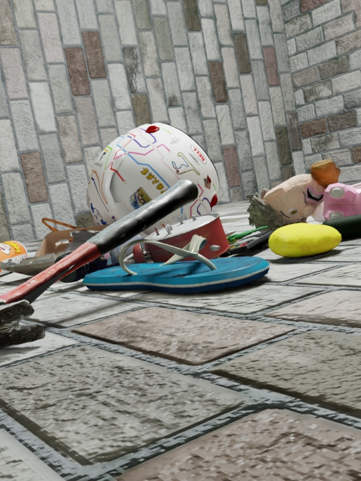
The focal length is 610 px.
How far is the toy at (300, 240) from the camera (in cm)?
77.8
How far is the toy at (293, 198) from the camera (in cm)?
101.3
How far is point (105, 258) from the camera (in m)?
0.863
